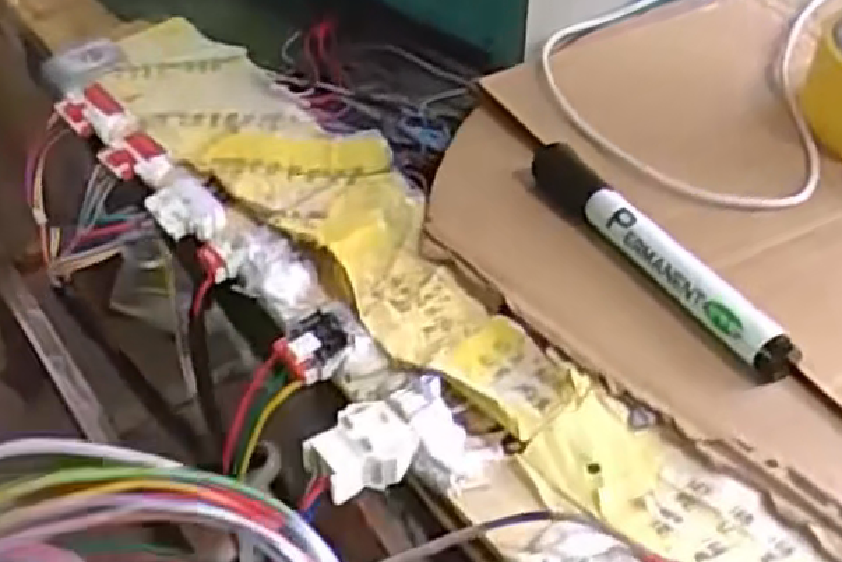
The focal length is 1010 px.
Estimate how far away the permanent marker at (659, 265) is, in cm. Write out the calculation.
Edges: (534, 153), (790, 372)
Physical size parallel to the image plane ≈ 12.9 cm
Size in the image = √((790 - 534)² + (372 - 153)²) = 337 px
Distance from the camera = focal length · physical size / size in the image = 1010 · 12.9 / 337 = 38.7 cm
